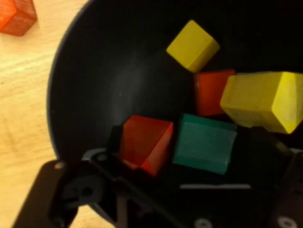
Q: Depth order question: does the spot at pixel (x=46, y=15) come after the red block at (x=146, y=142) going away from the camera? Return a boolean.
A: True
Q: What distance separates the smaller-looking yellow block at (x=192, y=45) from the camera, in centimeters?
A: 16.8 cm.
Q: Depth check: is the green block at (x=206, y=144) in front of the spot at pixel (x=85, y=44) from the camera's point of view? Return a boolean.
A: False
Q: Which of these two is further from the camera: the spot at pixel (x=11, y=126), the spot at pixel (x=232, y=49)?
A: The spot at pixel (x=11, y=126).
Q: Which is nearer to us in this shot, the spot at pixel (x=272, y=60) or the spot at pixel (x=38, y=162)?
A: The spot at pixel (x=272, y=60).
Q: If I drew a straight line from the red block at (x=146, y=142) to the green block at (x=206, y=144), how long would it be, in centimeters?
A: 4.5 cm.
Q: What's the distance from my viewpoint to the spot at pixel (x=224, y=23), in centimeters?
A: 16.7 cm.
